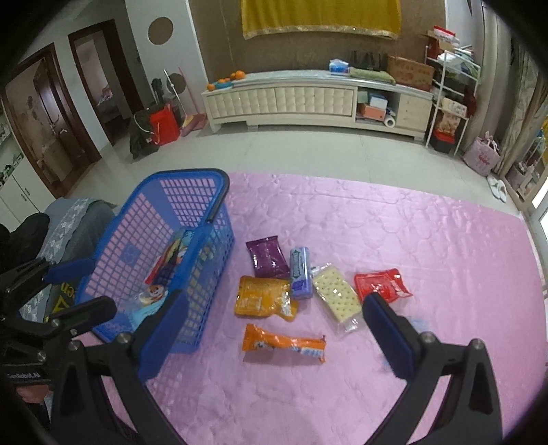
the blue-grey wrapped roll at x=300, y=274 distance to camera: 28cm
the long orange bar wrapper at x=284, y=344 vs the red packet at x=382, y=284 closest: the long orange bar wrapper
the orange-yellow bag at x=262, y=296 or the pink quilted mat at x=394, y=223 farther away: the pink quilted mat
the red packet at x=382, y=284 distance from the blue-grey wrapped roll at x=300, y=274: 12cm
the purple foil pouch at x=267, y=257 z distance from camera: 32cm
